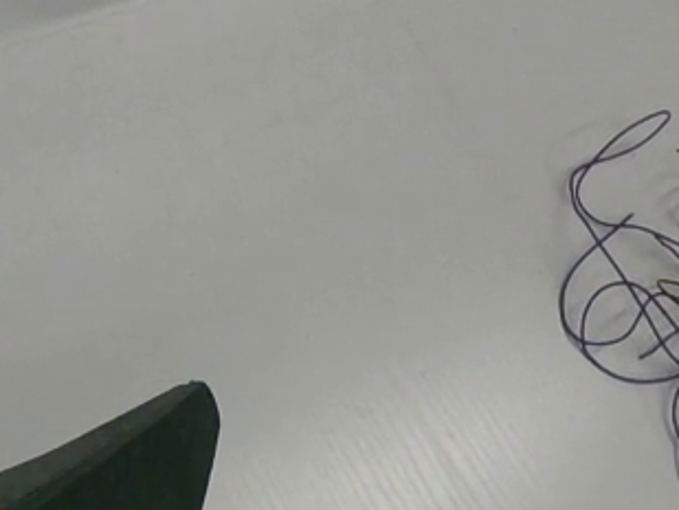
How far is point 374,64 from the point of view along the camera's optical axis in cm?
47.6

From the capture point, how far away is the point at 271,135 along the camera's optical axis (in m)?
0.452

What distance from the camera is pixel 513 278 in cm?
44.4

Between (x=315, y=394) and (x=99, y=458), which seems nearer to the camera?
(x=99, y=458)

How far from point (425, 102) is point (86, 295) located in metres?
0.200

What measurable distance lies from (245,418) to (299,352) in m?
0.040

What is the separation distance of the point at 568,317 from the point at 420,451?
0.353 ft

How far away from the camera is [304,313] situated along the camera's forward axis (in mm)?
420

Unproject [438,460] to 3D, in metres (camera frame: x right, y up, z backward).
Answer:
(0.047, -0.098, -0.404)

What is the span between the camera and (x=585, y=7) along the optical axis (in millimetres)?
516

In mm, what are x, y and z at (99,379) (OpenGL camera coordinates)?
(-104, -55, -396)

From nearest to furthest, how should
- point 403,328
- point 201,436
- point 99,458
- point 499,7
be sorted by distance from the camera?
point 99,458, point 201,436, point 403,328, point 499,7

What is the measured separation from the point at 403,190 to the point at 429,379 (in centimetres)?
10.1

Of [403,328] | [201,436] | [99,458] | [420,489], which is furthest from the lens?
[403,328]

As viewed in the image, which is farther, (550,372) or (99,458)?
(550,372)

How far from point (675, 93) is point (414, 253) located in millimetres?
202

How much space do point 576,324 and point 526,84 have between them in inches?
5.61

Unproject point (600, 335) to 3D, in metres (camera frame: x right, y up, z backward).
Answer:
(0.138, -0.042, -0.440)

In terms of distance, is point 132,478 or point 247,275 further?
point 247,275

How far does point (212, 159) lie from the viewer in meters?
0.441

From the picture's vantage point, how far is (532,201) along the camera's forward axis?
18.20 inches

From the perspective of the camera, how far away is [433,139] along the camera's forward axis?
1.528 feet

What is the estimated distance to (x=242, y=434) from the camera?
15.60 inches
